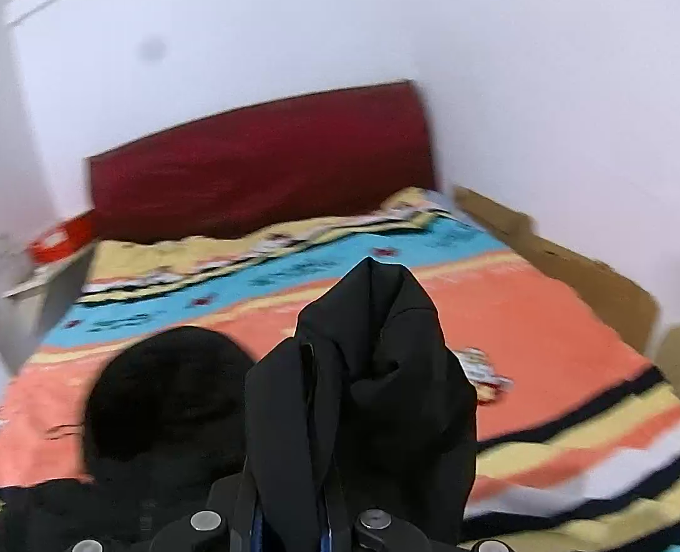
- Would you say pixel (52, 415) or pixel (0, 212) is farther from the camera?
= pixel (0, 212)
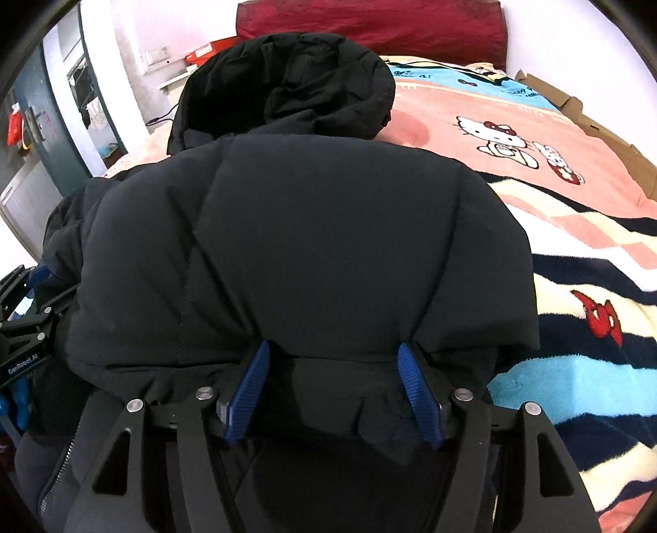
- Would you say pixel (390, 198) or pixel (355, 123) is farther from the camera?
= pixel (355, 123)
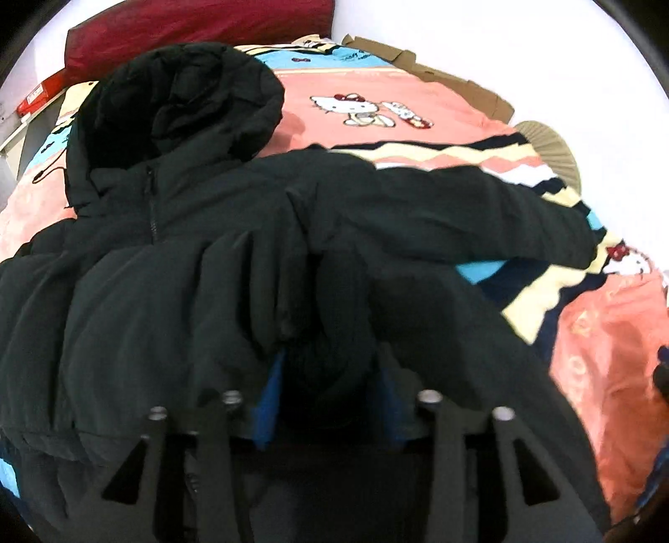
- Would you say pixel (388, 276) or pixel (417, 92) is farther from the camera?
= pixel (417, 92)
